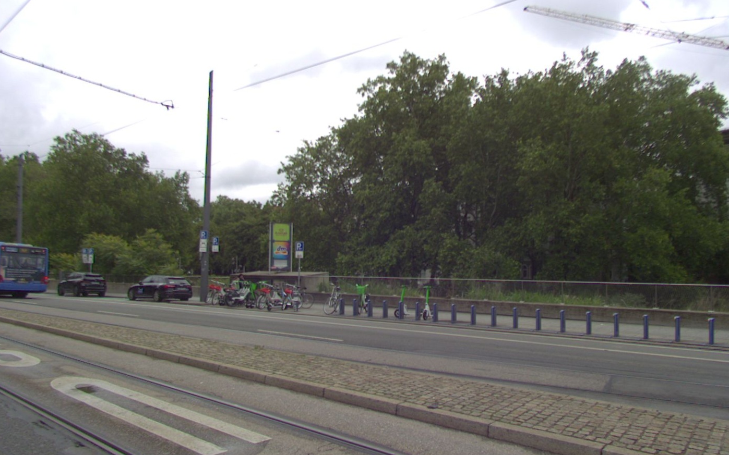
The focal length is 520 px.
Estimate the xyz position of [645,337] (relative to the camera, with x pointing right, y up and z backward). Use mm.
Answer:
(7231, -2767, -13329)

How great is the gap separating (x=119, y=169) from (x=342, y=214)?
29319 mm

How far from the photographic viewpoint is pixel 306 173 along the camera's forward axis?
61.3 m

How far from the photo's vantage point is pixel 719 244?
42548mm

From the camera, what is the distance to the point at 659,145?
141ft

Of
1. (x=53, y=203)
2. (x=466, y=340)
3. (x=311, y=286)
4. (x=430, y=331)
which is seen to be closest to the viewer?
(x=466, y=340)

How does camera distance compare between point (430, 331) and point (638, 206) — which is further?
point (638, 206)

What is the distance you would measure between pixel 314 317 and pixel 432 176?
33.6 metres

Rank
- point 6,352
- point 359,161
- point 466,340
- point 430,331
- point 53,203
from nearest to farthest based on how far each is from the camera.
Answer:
1. point 6,352
2. point 466,340
3. point 430,331
4. point 359,161
5. point 53,203

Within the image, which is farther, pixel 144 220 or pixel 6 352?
pixel 144 220

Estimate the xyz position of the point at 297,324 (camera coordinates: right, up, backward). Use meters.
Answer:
(-1.98, -2.81, -15.20)

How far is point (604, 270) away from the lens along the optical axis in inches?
1909

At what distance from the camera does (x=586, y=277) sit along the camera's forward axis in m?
40.1

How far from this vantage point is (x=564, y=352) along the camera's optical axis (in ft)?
33.8

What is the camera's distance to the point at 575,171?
44494 millimetres

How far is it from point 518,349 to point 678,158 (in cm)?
4297

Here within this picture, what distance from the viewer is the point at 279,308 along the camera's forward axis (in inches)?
871

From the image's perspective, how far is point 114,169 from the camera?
6655 centimetres

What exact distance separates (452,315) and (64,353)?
14730 millimetres

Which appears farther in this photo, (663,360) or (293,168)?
(293,168)

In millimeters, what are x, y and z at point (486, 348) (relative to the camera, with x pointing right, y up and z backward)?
(2458, -2376, -10363)

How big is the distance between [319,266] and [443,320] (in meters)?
38.8

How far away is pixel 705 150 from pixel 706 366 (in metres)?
43.1
